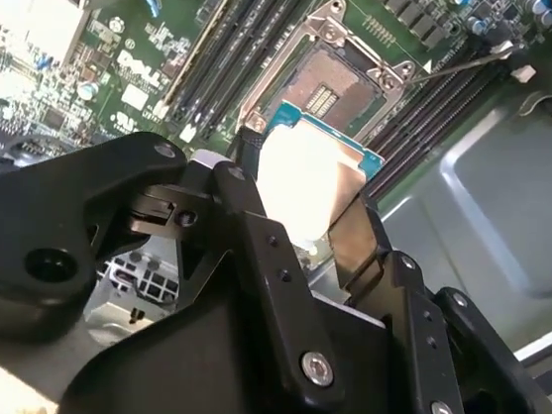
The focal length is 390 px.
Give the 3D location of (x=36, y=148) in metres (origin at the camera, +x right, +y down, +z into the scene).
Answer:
(-0.161, -0.040, 0.267)

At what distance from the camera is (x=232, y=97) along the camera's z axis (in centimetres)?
23.7

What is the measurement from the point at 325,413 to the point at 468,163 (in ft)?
0.745

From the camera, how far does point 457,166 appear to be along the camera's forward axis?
253mm

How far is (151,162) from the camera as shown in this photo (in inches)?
3.75

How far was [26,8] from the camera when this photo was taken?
0.209m

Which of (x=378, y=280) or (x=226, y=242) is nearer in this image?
(x=226, y=242)

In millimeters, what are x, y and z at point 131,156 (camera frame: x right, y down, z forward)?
(-34, -12, 93)

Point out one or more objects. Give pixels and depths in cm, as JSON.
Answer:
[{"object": "cpu", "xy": [304, 187], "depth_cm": 14.7}, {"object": "thin metal locking lever", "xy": [476, 62], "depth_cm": 21.4}]

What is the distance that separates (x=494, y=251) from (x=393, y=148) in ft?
0.310

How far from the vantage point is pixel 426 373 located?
0.248ft

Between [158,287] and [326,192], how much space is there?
0.228 meters

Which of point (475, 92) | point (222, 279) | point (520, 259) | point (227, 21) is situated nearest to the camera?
point (222, 279)

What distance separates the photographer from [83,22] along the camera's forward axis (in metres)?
0.216

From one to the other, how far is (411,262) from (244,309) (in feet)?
0.220

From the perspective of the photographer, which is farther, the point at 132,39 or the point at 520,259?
the point at 132,39

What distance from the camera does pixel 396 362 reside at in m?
0.081

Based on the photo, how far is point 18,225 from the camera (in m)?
0.064
